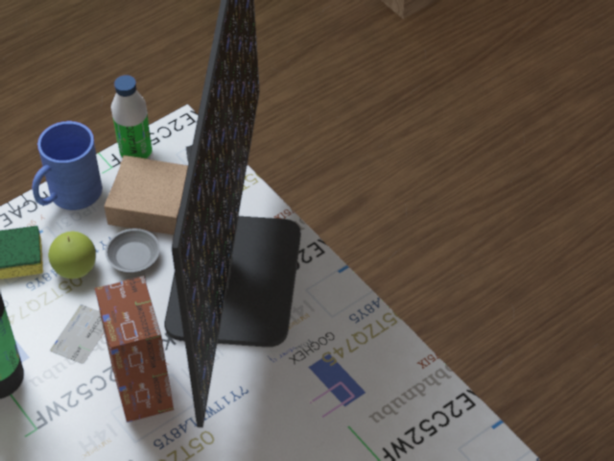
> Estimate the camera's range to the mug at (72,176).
2.11m.
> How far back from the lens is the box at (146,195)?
2.12m.
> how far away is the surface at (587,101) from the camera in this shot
3.15m.
